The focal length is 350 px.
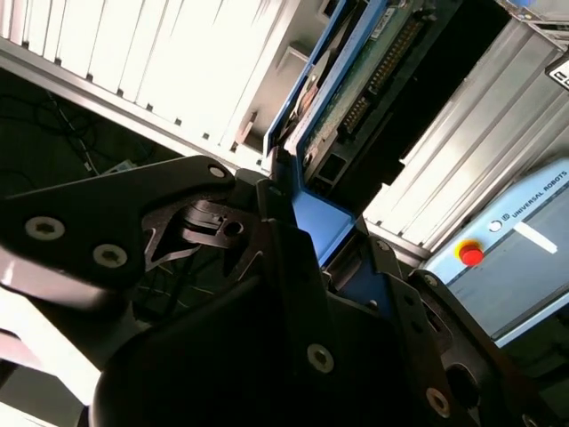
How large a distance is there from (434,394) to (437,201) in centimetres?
47.8

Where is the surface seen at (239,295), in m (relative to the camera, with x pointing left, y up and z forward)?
(0.010, -0.019, 0.079)

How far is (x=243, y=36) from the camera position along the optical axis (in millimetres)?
409

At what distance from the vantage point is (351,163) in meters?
0.125

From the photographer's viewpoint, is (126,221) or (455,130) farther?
(455,130)

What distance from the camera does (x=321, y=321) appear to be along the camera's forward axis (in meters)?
0.074

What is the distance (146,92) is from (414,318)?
44.8 cm

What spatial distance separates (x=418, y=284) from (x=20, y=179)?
1.725 metres

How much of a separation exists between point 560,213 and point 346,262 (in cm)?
49.0

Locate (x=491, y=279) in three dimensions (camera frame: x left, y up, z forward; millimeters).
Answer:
(-315, -103, 528)

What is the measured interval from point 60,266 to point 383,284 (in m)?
0.081

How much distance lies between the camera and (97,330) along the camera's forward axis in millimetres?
66

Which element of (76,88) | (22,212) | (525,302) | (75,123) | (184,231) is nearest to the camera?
(22,212)

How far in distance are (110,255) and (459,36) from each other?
0.110m

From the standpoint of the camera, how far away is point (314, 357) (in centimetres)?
6.7

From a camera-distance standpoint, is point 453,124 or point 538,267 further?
point 538,267

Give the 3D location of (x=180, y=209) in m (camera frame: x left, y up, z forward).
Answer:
(0.030, 0.001, 0.103)

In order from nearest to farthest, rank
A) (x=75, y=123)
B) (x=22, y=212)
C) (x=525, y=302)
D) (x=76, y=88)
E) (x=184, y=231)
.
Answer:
(x=22, y=212), (x=184, y=231), (x=76, y=88), (x=525, y=302), (x=75, y=123)

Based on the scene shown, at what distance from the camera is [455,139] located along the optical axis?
461 mm

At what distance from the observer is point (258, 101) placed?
0.440 meters

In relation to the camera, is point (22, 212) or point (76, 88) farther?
point (76, 88)

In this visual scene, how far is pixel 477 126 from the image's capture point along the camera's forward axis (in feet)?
1.480

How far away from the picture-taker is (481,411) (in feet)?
0.291
